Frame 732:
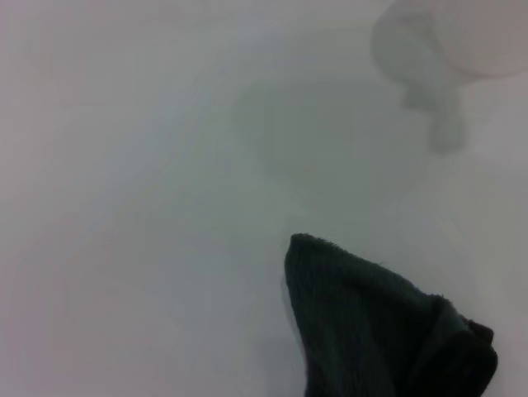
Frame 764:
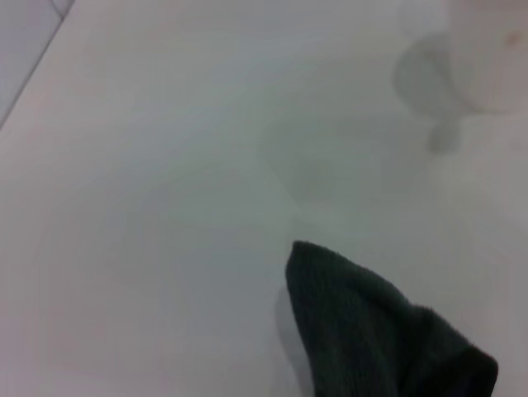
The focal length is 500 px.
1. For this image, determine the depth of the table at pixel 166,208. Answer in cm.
30.8 centimeters from the camera.
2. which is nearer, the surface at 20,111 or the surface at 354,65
Pretty sure it's the surface at 354,65.
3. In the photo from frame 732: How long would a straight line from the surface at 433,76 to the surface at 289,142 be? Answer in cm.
My estimate is 7.8 centimeters.
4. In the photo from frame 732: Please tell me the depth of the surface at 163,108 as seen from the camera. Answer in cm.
29.7 centimeters or so.
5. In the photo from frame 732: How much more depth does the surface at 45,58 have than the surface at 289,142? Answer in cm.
About 8.7 centimeters further away.
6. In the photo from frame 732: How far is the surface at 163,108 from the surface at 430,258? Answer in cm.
17.2 centimeters
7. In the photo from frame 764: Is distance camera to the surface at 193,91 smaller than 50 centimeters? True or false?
true
